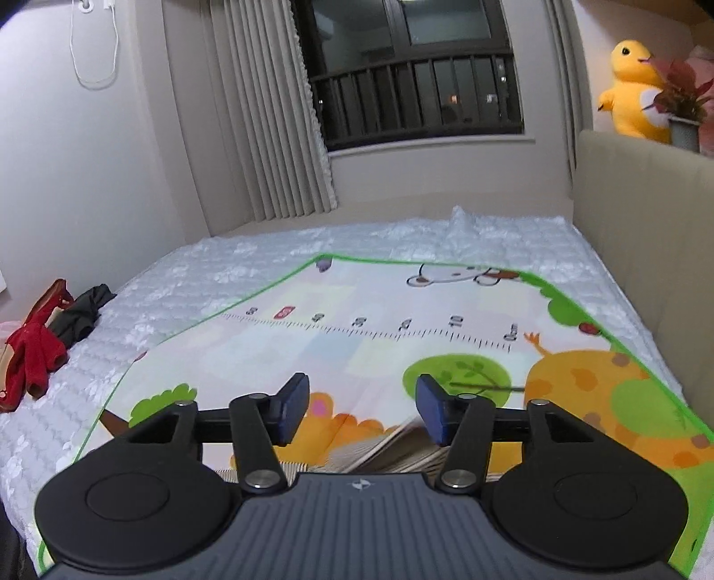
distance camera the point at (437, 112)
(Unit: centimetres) 180.4 cm or so.
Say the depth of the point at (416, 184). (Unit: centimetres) Its depth is about 195.9 cm.
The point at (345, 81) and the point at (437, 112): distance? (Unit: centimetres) Roughly 65.0 cm in a straight line.
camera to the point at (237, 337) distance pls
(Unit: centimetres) Approximately 69.8 cm.
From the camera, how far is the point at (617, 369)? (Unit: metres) I'd say 0.392 m.
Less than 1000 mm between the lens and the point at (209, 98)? No
